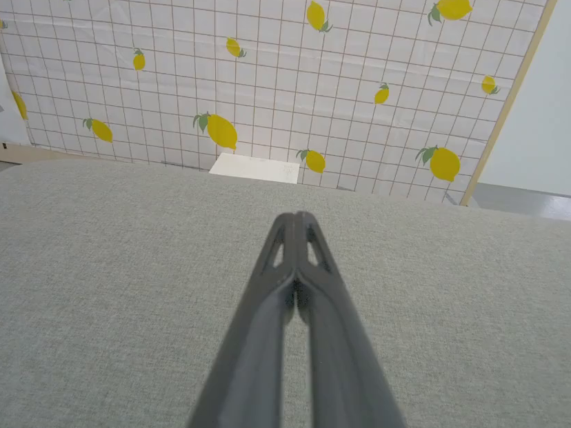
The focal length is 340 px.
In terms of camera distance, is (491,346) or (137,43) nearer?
(491,346)

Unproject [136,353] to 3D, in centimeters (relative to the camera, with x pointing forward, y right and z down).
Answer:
(20.2, -8.8, 8.3)

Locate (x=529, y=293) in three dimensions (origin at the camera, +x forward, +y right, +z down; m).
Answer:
(0.281, 0.202, 0.066)

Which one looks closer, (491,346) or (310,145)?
(491,346)

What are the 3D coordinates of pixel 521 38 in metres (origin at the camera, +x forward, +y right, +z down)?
(0.711, 0.514, -0.383)

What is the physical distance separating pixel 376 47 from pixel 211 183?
57.8 cm

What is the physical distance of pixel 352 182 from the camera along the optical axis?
37.31 inches

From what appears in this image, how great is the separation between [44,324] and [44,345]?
1.7cm

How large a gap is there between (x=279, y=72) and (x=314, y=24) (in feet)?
0.435

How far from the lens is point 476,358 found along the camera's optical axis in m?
0.223

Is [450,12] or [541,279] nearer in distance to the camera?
[541,279]

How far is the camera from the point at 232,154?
943 millimetres

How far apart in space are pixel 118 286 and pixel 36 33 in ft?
2.956

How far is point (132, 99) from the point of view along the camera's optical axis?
34.55 inches

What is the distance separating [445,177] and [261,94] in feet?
1.762

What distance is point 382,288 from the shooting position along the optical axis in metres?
0.266

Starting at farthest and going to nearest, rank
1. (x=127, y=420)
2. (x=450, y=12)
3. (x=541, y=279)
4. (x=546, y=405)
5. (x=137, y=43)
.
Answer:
(x=137, y=43) → (x=450, y=12) → (x=541, y=279) → (x=546, y=405) → (x=127, y=420)

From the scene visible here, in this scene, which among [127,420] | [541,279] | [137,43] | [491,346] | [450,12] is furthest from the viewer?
[137,43]

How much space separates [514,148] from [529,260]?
2.951 feet

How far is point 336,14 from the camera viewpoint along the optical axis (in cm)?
72.4

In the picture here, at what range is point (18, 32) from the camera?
0.800 m

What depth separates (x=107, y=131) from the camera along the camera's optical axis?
94.1 centimetres

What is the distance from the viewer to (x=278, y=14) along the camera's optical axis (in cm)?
73.3
